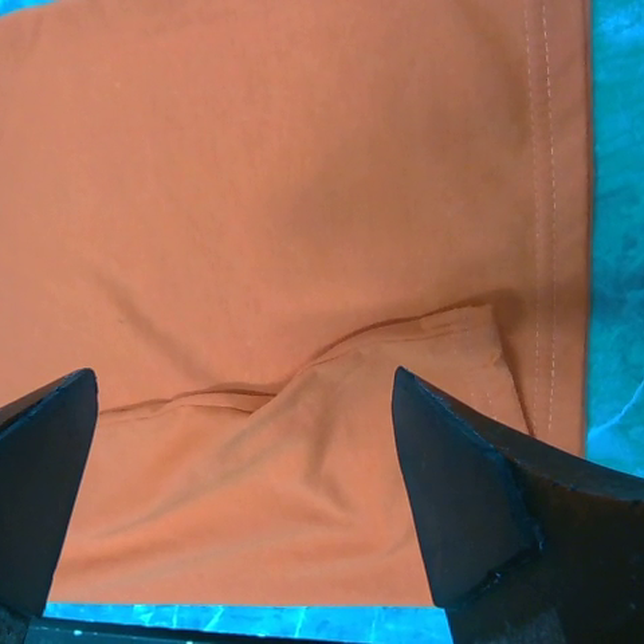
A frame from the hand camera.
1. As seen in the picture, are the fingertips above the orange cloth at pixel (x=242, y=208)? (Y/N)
N.
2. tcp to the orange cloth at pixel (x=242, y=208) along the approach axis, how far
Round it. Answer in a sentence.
The fingertips would draw level with the orange cloth at pixel (x=242, y=208) after a forward move of 10 centimeters.
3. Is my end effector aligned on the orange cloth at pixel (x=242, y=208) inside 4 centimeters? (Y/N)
Y
